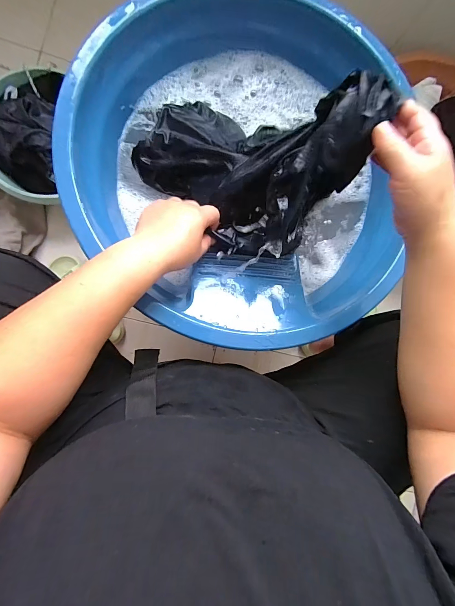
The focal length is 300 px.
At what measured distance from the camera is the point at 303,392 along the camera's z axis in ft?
1.338

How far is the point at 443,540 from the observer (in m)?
0.206

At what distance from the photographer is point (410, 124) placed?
0.287 m

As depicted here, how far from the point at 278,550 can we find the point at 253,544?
0.014 metres

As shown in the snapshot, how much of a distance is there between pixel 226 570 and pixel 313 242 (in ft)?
1.385

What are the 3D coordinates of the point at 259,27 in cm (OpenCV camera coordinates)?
(4.7, -40.6, 44.1)

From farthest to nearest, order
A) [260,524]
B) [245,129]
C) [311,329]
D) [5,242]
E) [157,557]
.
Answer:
[5,242], [245,129], [311,329], [260,524], [157,557]

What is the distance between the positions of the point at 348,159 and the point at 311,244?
0.565 ft

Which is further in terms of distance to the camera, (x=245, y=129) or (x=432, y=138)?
(x=245, y=129)

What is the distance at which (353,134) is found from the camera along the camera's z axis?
0.971 ft

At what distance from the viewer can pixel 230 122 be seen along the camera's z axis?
45.9 centimetres

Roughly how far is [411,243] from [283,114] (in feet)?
1.033

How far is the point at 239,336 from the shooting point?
371mm

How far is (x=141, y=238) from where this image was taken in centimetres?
31.1

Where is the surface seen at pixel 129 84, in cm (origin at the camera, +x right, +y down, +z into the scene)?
(-13.9, -30.9, 42.3)

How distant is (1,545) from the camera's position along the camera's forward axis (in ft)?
0.548

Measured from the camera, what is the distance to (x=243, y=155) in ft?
1.258

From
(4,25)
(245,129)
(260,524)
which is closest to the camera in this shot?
(260,524)

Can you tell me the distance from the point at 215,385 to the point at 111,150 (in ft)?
1.191

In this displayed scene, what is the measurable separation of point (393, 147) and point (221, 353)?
0.610 meters

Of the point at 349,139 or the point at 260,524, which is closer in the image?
the point at 260,524

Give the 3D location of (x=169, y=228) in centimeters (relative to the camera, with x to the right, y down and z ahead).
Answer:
(-6.2, -8.1, 32.3)

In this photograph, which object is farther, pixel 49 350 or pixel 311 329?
pixel 311 329
